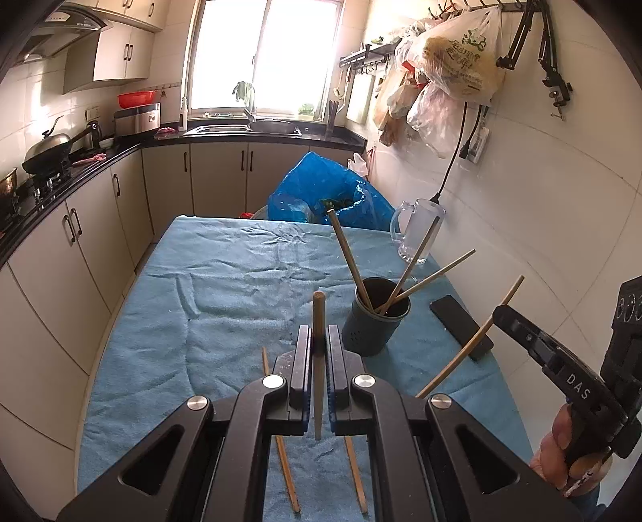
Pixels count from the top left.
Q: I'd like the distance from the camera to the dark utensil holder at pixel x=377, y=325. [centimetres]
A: 31.8
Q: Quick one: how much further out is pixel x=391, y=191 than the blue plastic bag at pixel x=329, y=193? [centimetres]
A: 19.4
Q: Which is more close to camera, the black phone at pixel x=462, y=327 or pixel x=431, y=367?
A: pixel x=431, y=367
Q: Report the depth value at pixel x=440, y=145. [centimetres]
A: 63.9
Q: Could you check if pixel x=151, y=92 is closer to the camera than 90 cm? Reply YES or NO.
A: NO
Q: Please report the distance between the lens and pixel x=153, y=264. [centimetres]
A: 43.0
